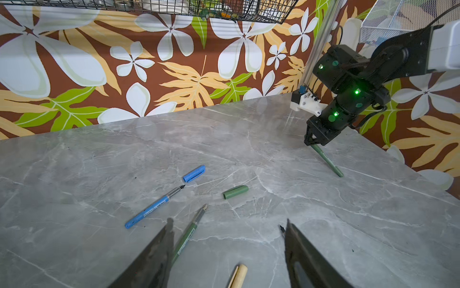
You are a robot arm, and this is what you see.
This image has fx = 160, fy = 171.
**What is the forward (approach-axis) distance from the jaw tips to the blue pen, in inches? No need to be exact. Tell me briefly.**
Estimated 6 inches.

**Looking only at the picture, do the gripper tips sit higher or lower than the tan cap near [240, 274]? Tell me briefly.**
The gripper tips are higher in the picture.

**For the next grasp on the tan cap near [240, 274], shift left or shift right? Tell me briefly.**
For the tan cap near [240, 274], it's right.

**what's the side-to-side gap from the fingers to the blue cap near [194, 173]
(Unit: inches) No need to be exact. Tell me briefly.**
My estimate is 3 inches left.

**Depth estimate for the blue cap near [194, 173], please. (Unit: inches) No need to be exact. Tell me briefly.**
Roughly 15 inches.

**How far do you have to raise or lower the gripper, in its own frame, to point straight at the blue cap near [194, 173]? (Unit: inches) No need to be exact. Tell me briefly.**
The gripper should go 6 inches down.

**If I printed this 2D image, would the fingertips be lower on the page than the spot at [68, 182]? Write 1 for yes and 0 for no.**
1.

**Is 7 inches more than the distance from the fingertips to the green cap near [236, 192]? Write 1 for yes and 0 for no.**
0

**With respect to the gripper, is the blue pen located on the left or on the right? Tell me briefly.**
For the blue pen, it's left.

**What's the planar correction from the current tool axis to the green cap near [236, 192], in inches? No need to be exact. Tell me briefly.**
Move the gripper 1 inch right and 6 inches down.

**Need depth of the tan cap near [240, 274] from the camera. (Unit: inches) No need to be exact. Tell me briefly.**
10 inches, roughly.

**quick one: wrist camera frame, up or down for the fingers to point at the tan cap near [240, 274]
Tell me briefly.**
Direction: down.

